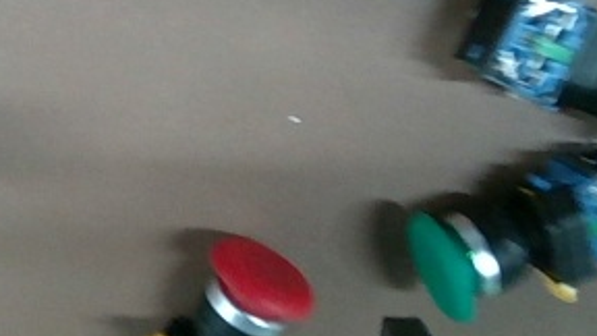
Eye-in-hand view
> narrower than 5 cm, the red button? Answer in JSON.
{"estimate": true}
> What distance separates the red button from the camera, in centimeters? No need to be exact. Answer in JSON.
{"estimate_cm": 26}
